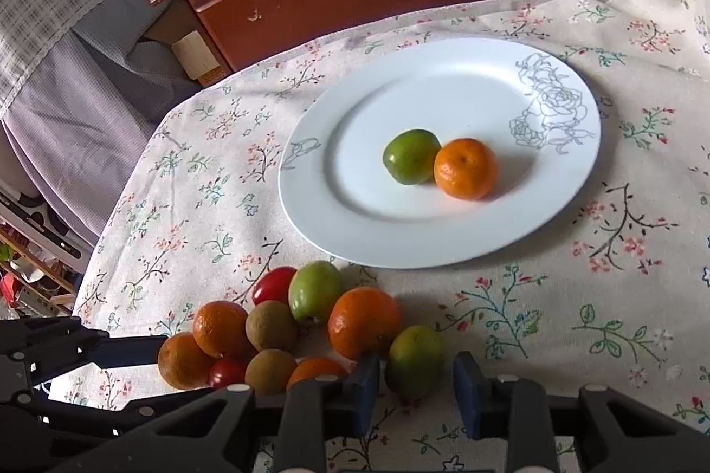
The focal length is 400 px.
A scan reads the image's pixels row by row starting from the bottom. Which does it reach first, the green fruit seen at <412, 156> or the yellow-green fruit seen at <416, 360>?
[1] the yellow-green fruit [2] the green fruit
[1]
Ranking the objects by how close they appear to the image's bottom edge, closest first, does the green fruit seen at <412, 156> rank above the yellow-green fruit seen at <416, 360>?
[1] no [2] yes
[1]
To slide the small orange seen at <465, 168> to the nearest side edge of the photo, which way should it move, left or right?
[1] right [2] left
[1]
